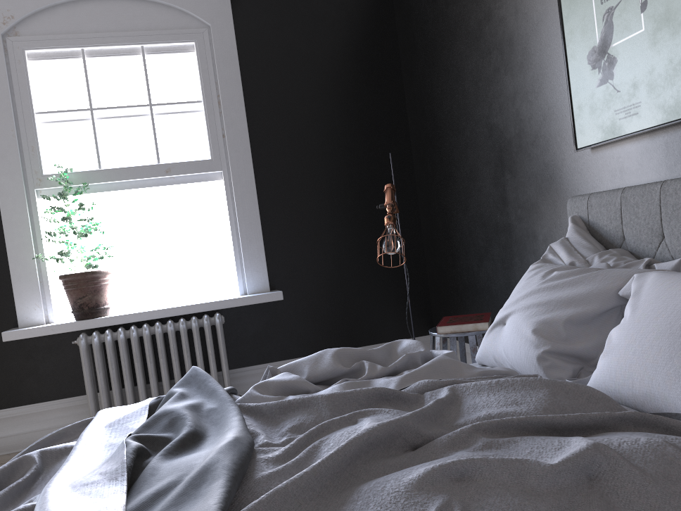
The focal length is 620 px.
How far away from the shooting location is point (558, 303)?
2.37 metres

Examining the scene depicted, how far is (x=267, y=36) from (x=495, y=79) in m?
2.08

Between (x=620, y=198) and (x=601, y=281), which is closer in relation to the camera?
(x=601, y=281)

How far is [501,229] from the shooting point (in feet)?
13.3

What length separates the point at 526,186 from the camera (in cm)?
371

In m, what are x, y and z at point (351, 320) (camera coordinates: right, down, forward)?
(0.09, 0.55, 5.25)

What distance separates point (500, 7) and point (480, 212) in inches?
51.6

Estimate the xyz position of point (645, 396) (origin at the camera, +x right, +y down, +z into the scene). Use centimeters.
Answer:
(85, 39, 173)

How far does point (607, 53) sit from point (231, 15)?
10.1 ft

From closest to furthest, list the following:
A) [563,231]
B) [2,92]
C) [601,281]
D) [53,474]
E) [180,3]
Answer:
1. [53,474]
2. [601,281]
3. [563,231]
4. [2,92]
5. [180,3]

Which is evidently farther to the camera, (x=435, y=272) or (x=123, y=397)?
(x=435, y=272)

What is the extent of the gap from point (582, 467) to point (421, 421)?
1.57 feet

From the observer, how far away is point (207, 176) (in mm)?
4927

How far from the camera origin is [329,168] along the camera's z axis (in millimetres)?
5222

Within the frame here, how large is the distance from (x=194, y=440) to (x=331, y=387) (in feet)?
1.81

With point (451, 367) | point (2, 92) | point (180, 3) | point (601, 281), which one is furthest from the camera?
point (180, 3)

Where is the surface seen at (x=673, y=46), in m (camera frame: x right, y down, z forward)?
(1.31, -0.82, 2.47)

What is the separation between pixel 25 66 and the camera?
4.58 metres

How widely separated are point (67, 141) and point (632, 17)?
12.6ft

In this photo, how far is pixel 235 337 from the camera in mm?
5015

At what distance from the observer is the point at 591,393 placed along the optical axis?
1.75 m

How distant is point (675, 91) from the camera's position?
2.48m

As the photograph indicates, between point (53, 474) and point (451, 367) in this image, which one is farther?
point (451, 367)
